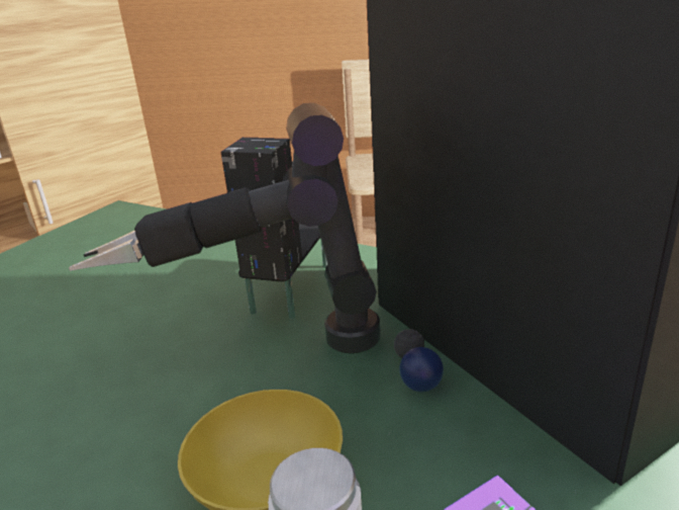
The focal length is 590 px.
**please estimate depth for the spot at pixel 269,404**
704 mm.

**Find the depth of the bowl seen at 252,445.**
689 mm.

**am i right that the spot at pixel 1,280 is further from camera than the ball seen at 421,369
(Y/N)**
Y.

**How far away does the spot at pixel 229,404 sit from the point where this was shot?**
691 mm.

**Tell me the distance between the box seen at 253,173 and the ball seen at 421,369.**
345 mm.

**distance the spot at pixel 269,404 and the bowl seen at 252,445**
50 mm.

